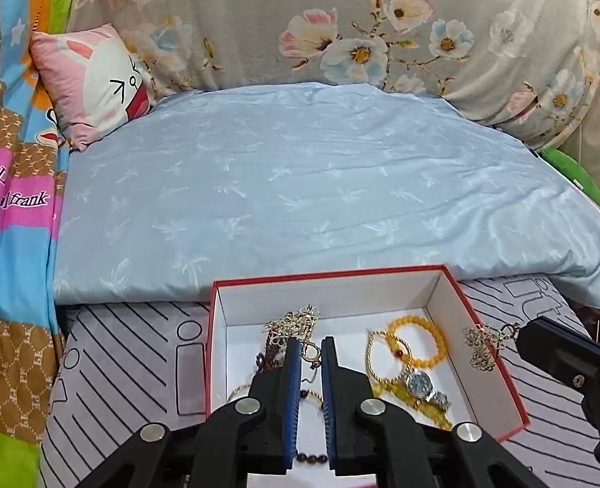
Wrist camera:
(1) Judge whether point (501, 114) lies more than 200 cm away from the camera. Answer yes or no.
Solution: No
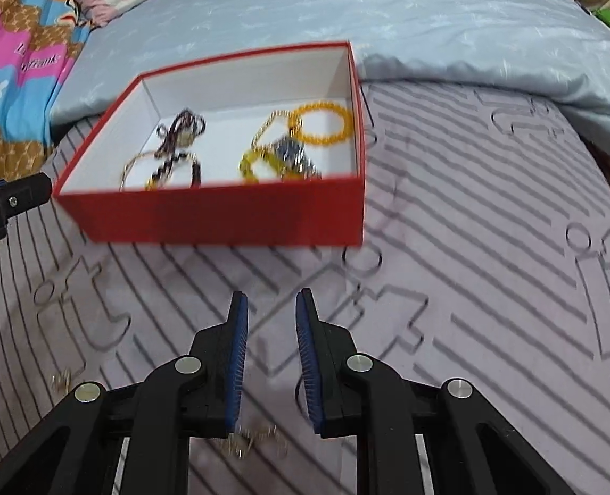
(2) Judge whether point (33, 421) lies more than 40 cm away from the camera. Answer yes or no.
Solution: No
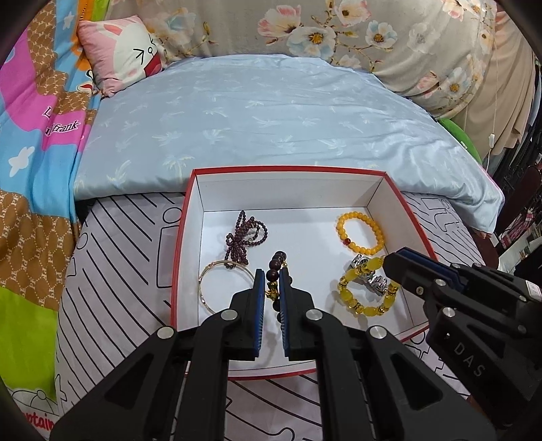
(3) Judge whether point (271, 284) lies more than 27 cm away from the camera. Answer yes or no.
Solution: No
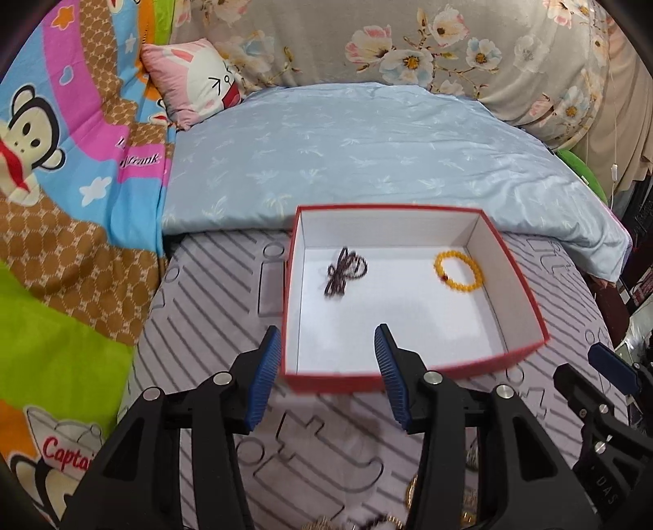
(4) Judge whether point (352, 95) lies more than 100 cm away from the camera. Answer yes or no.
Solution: No
